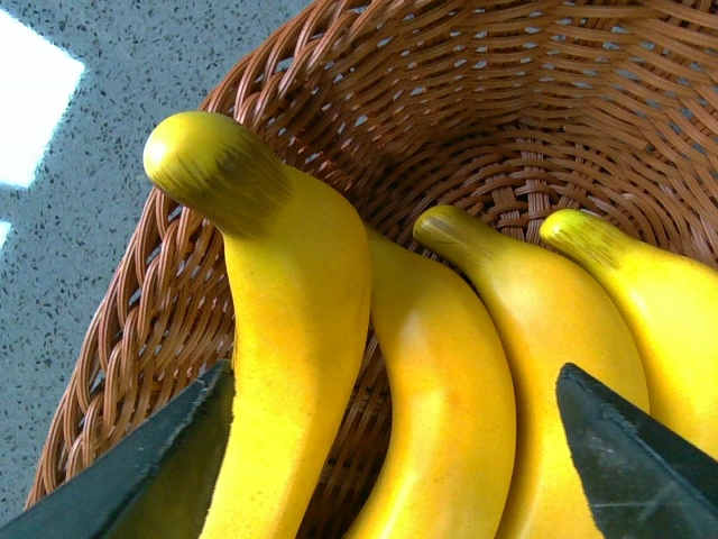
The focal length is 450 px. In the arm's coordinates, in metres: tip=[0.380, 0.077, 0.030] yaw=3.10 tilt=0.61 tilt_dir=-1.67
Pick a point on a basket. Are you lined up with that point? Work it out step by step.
Basket: pixel (512, 111)
Spot straight below the gripper: (378, 358)
Offset right in the picture ≈ 0.047 m
Offset up in the picture ≈ 0.086 m
Picture right, in the arm's axes = (cos(yaw), sin(yaw)) = (cos(3.10), sin(3.10)) = (-0.999, 0.042)
Picture up, in the arm's axes = (-sin(yaw), cos(yaw)) = (-0.042, -0.999)
Move = offset right × picture right + offset up × picture up = 0.047 × (-0.999, 0.042) + 0.086 × (-0.042, -0.999) = (-0.051, -0.084) m
New position = tip + move = (0.380, 0.077) + (-0.051, -0.084) = (0.329, -0.007) m
Length of the move = √((-0.051)² + (-0.084)²) = 0.098 m
Lined up (within 0.02 m)? 0.098 ≥ 0.02, so no
